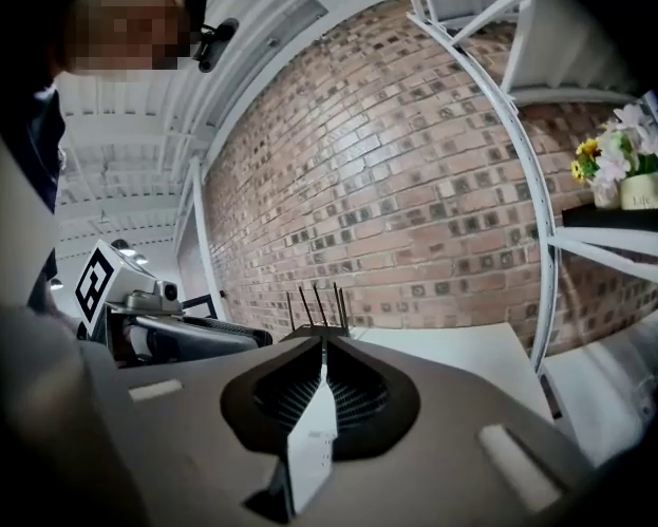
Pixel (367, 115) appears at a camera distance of 45.9 centimeters.
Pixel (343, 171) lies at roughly 56.9 centimeters from the camera.
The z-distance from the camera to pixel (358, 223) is 58.3 centimeters.
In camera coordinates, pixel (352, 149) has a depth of 52.7 centimeters.
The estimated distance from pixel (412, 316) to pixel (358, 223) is 39.7 centimeters.
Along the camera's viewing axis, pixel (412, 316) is 52.6 centimeters out.
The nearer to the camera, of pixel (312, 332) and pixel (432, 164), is pixel (432, 164).
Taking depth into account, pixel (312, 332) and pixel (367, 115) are 88.1 centimeters apart.
